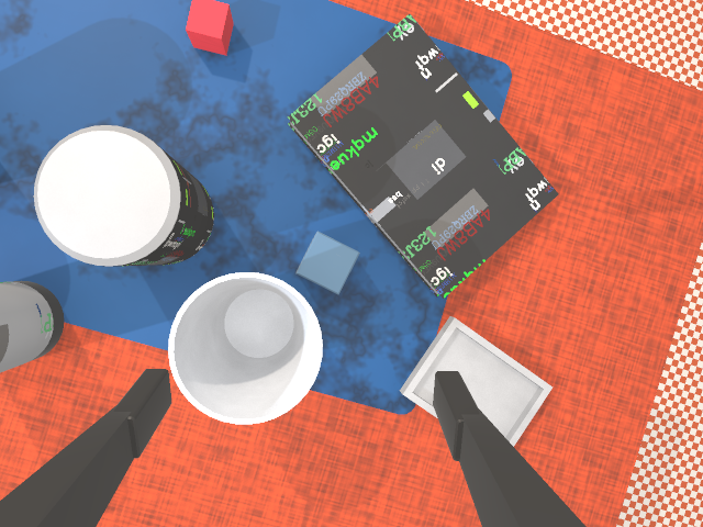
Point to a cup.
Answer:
(245, 348)

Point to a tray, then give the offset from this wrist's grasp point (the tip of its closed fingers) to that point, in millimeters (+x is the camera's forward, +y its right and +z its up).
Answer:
(483, 377), offset (212, 123, -50)

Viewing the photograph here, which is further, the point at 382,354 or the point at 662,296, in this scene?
the point at 662,296

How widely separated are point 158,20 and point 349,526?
0.42 meters

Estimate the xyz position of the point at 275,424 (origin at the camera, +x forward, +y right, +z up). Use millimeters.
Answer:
(341, -61, -126)

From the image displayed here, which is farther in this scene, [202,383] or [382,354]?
[382,354]

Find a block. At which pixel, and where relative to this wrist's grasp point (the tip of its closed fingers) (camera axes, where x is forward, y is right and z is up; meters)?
(327, 262), offset (0.163, 0.000, 0.042)

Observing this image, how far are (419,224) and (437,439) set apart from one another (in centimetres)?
17.5

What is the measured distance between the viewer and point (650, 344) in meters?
0.38

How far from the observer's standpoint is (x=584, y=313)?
0.38 metres

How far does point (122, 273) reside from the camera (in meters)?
0.32

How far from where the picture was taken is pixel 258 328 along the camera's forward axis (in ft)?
1.09

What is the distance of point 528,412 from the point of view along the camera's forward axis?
358mm

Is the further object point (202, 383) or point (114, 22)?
point (114, 22)

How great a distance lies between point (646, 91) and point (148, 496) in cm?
52.0

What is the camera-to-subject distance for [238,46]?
1.098ft

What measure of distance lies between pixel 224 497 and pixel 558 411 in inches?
10.99

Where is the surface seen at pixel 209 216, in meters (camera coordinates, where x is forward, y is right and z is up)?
(0.309, -0.103, 0.034)

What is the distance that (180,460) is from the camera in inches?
13.03

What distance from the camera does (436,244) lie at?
0.34 metres

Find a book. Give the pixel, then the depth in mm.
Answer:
(422, 156), 338 mm

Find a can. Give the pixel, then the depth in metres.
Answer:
[120, 200], 0.220 metres
